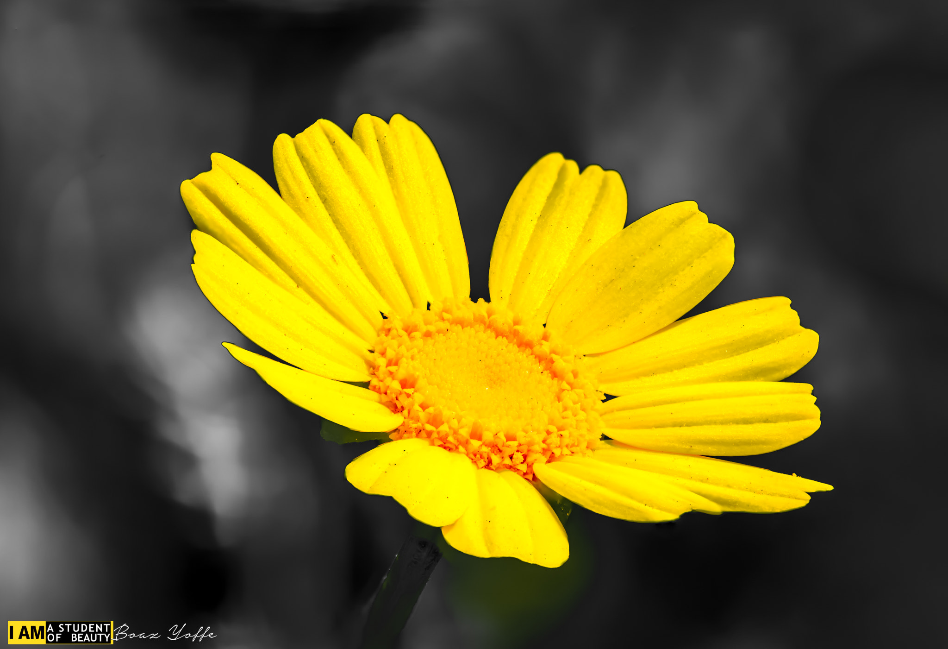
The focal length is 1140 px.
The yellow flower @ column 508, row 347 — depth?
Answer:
approximately 2.9 in
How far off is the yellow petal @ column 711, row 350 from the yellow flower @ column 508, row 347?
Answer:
approximately 0.5 in
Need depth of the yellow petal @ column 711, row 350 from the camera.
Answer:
approximately 2.8 in
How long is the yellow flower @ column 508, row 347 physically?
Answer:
approximately 1.7 in
